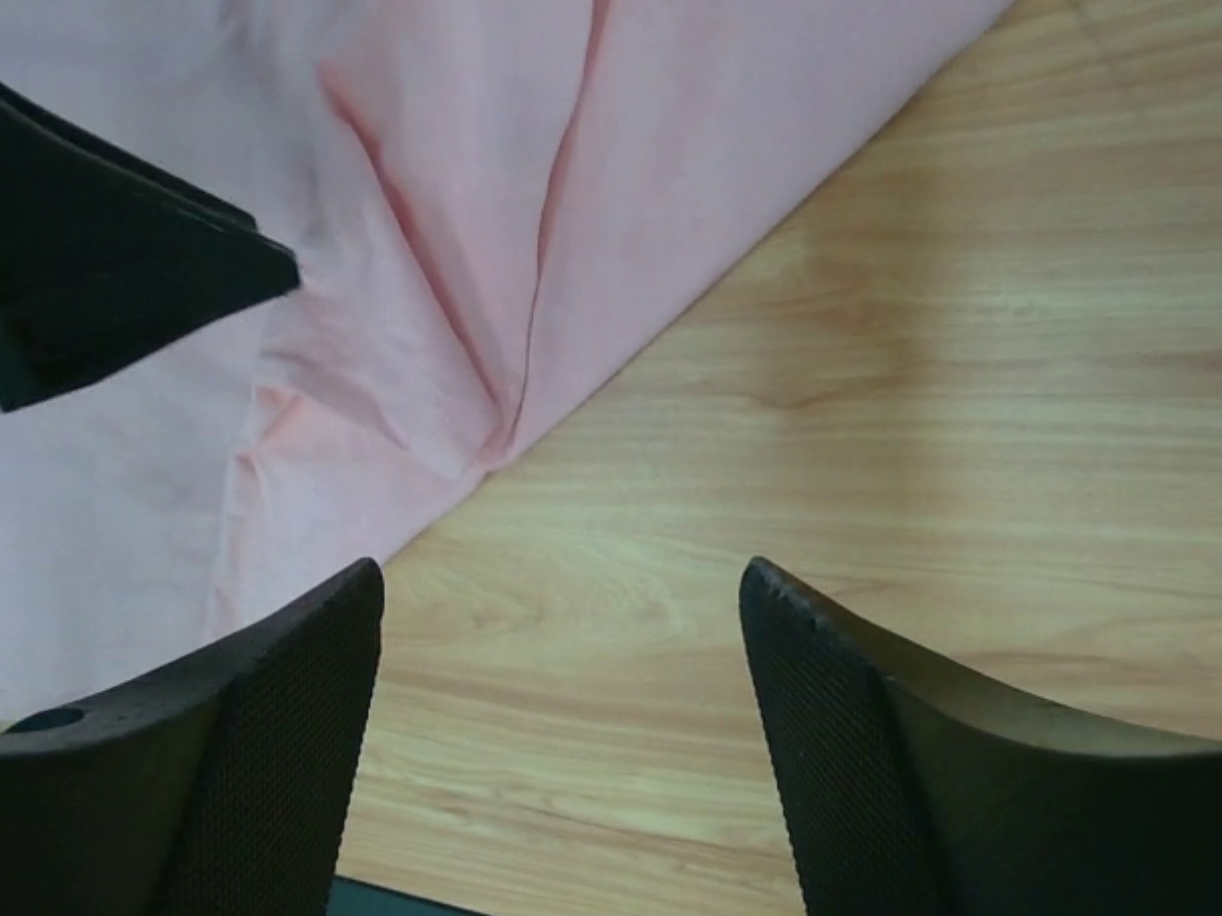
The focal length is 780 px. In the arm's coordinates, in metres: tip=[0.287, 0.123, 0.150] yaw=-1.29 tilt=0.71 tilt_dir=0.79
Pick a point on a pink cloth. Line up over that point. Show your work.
Pink cloth: pixel (504, 186)
Where the gripper would land: (713, 451)
Error right in the image ≈ -0.073 m
Error up in the image ≈ 0.087 m
Image right, in the arm's axes = (cos(yaw), sin(yaw)) = (cos(-1.29), sin(-1.29)) = (0.277, -0.961)
Image up, in the arm's axes = (-sin(yaw), cos(yaw)) = (0.961, 0.277)
Move = error right * image right + error up * image up = -0.073 * (0.277, -0.961) + 0.087 * (0.961, 0.277) = (0.063, 0.094) m
Goal = tip + move = (0.287, 0.123) + (0.063, 0.094) = (0.350, 0.217) m
Distance to move = sqrt(0.063^2 + 0.094^2) = 0.113 m
Lined up before moving (within 0.02 m)? 0.113 >= 0.02, so no
